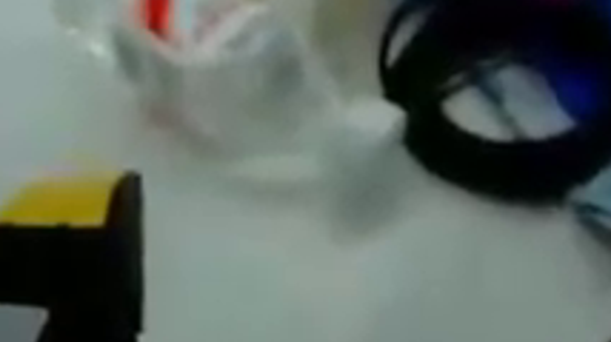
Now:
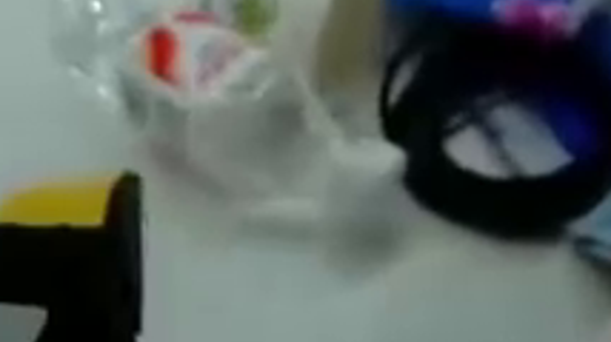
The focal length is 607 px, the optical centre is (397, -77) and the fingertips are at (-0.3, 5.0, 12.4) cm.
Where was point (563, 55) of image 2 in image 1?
[568, 14]
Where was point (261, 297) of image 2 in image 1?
[256, 262]
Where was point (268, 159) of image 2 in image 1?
[264, 118]
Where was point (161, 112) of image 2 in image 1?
[156, 70]
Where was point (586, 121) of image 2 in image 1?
[590, 84]
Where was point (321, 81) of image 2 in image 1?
[320, 36]
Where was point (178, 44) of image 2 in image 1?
out of view
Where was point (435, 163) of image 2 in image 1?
[435, 125]
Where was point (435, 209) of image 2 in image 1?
[435, 171]
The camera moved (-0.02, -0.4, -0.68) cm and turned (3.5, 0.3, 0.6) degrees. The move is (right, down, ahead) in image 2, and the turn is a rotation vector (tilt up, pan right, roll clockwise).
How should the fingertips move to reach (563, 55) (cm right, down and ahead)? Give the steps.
Match in image 1: (568, 14)
Lens distortion: small
Corrected for the turn = (568, 14) rotated by (-3.5, -0.3, -0.6) degrees = (568, 50)
Disparity in x = 568 - 563 = 5 px, too small to triangulate
Depth by eye ≈ 28.0 cm
Right of the camera ≈ 8.0 cm
Down from the camera ≈ 6.4 cm
Offset = (right, down, depth) - fingertips = (8.0, 6.4, 28.0) - (-0.3, 5.0, 12.4) = (8.3, 1.4, 15.6) cm
Would closing now pinch that exact spot? no
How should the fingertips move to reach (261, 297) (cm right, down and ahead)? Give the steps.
Match in image 1: (256, 262)
Lens distortion: too large to triangulate
Depth by eye ≈ 18.9 cm
Right of the camera ≈ -5.1 cm
Down from the camera ≈ 13.9 cm
Offset = (right, down, depth) - fingertips = (-5.1, 13.9, 18.9) - (-0.3, 5.0, 12.4) = (-4.8, 8.9, 6.5) cm
Would closing now pinch that exact spot? no
